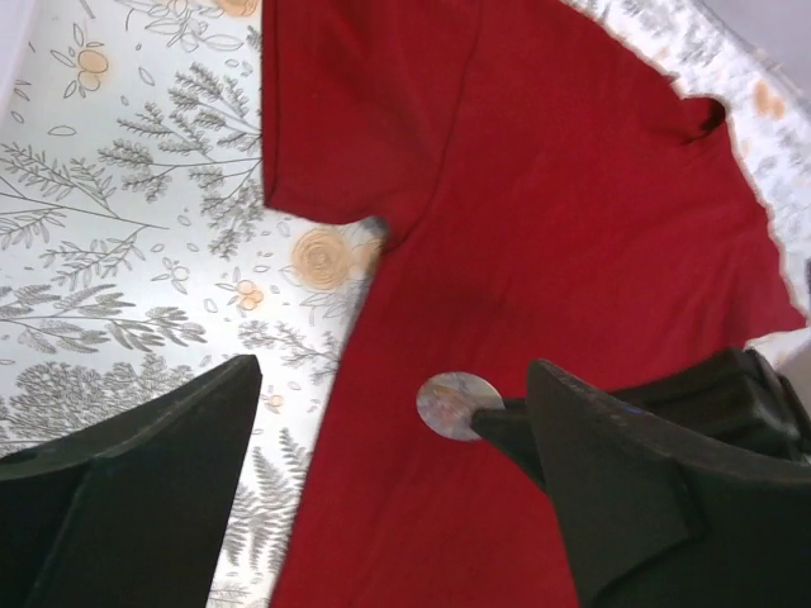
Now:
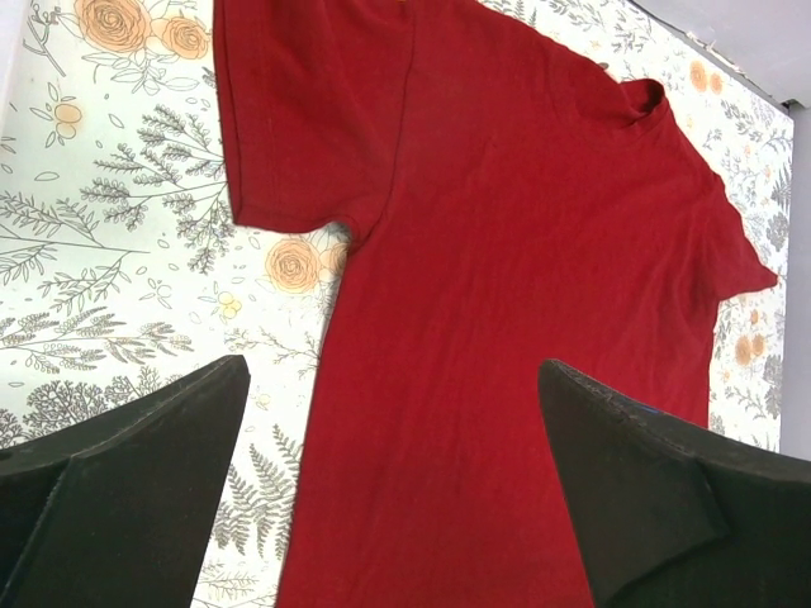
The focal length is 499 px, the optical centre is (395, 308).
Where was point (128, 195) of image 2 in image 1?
[151, 162]
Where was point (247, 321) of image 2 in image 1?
[267, 314]
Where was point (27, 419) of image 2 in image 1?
[14, 402]
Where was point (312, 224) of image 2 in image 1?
[348, 216]
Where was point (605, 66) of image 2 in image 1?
[670, 79]
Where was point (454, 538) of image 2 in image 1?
[454, 562]
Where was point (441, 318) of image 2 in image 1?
[470, 330]
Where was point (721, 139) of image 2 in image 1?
[774, 168]
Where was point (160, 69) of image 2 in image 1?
[201, 22]
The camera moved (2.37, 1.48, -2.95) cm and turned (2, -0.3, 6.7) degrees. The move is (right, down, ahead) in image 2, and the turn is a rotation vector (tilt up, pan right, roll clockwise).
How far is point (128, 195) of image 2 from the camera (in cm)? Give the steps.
Match in image 1: (151, 162)
Lens distortion: small
Without the rotation = (151, 162) rotated by (-2, 0.3, -6.7) degrees = (142, 210)
Disparity in y = 210 - 195 = 15 px
Pixels from centre = 210 - 308 = -98 px
Depth = (focal length × move down - pixels from centre × move ahead) / disparity = (499 × 1.48 - (-98) × (-2.95)) / 15 = (738.52 - 289.1) / 15 = 449.42 / 15 = 30.0 cm
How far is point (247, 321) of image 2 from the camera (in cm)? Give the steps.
Match in image 1: (267, 314)
Lens distortion: small
Without the rotation = (267, 314) rotated by (-2, 0.3, -6.7) degrees = (272, 346)
Disparity in x = 272 - 247 = 25 px
Pixels from centre = 272 - 395 = -123 px
Depth = (focal length × move right - pixels from centre × move ahead) / disparity = (499 × 2.37 - (-123) × (-2.95)) / 25 = (1182.63 - 362.85) / 25 = 819.78 / 25 = 32.8 cm
